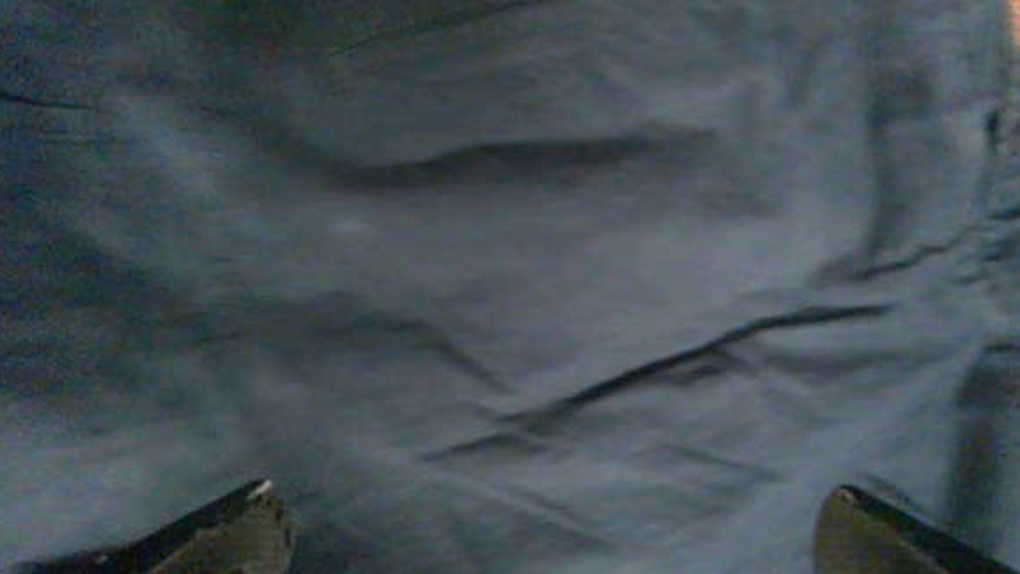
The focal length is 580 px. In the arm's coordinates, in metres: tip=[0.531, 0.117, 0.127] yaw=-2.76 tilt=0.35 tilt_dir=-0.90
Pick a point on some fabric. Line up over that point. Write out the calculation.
Fabric: pixel (565, 268)
Where the gripper would land: (587, 362)
Error right in the picture ≈ -0.009 m
Error up in the picture ≈ 0.037 m
Picture right, in the arm's axes = (cos(yaw), sin(yaw)) = (cos(-2.76), sin(-2.76)) = (-0.928, -0.372)
Picture up, in the arm's axes = (-sin(yaw), cos(yaw)) = (0.372, -0.928)
Move = error right × picture right + error up × picture up = -0.009 × (-0.928, -0.372) + 0.037 × (0.372, -0.928) = (0.022, -0.031) m
New position = tip + move = (0.531, 0.117) + (0.022, -0.031) = (0.553, 0.086) m
Length of the move = √(0.022² + (-0.031)²) = 0.038 m
Lined up before the move (within 0.02 m)? 0.038 ≥ 0.02, so no
